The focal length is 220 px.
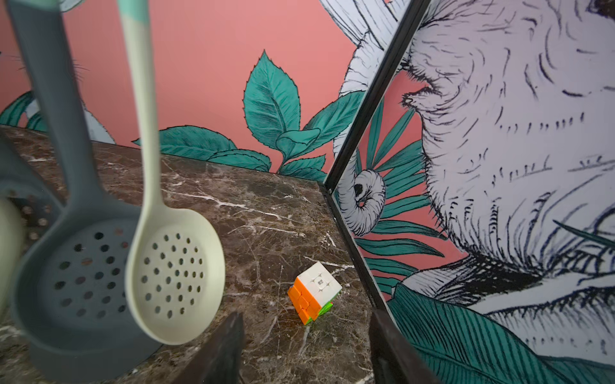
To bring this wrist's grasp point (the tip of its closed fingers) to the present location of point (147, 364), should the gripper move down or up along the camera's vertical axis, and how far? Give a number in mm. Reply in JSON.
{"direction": "down", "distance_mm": 124}

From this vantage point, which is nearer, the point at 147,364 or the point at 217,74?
the point at 147,364

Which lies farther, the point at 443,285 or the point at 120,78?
the point at 120,78

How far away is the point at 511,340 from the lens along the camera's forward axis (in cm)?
29.0

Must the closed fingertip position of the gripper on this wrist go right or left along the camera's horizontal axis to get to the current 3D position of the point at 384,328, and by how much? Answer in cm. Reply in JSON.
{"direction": "right", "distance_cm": 2.9}

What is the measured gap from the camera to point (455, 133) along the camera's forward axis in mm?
391

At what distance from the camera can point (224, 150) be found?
23.43 inches

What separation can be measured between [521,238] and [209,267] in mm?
396

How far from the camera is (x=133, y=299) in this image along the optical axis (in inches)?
5.50

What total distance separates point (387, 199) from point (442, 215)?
13.9 cm

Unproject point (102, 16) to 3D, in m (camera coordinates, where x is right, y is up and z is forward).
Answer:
(-0.368, 0.308, 0.391)

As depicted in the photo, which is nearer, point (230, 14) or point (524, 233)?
point (524, 233)

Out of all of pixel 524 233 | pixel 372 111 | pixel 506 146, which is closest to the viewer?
pixel 524 233

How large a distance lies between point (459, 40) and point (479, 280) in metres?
0.40

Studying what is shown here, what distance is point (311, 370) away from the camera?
0.29 m

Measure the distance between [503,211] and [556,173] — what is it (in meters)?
0.07

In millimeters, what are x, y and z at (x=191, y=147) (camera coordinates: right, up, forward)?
(-297, 122, 566)

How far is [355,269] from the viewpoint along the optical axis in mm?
465

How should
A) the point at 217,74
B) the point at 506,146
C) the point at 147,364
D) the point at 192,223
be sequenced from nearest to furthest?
the point at 192,223 → the point at 147,364 → the point at 506,146 → the point at 217,74

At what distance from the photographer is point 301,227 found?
50.1 centimetres

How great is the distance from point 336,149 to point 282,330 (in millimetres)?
505

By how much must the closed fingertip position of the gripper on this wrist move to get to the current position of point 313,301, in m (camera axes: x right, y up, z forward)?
(0.012, -0.092, 0.221)

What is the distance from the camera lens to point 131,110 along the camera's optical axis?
48.4 centimetres

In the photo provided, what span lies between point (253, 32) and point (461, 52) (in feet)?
1.36

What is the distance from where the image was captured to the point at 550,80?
28.2 cm

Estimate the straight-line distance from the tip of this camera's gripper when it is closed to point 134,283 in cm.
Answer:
12.4

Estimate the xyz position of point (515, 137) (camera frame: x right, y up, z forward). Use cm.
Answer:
(30.4, 8.1, 31.0)
